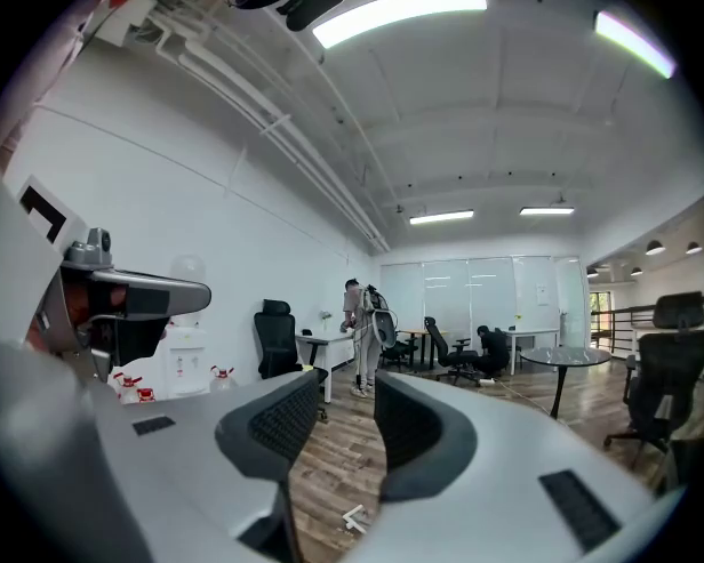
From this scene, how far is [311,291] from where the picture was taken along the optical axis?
238.5cm

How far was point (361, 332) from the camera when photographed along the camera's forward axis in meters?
1.997

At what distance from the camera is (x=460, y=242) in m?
3.742

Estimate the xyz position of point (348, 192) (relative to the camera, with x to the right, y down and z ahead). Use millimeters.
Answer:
(-54, -1275, 2321)

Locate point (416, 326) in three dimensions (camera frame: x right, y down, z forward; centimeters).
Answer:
(151.5, 103.7, 384.1)

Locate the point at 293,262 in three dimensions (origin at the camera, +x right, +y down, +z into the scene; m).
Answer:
(-0.744, -0.249, 2.114)

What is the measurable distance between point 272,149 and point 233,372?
2.575 metres

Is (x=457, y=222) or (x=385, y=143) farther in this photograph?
(x=457, y=222)

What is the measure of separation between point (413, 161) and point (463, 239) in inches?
85.97

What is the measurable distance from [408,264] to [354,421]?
3639 millimetres

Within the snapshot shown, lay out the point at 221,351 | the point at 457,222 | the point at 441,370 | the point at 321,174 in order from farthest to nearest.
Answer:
the point at 457,222
the point at 441,370
the point at 321,174
the point at 221,351

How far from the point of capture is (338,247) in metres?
3.169

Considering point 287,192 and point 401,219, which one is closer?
point 287,192

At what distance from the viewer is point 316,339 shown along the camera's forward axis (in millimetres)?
1775

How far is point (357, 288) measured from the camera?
210.2 centimetres

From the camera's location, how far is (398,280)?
424.6 cm

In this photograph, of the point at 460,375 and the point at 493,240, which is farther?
the point at 493,240

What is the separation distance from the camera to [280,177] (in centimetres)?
193.6

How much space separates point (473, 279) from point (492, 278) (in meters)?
0.429

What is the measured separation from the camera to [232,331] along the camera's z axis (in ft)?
4.399

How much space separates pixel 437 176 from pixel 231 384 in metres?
4.370

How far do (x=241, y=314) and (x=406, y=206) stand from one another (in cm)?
379.6

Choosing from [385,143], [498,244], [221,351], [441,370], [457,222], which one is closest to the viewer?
[221,351]
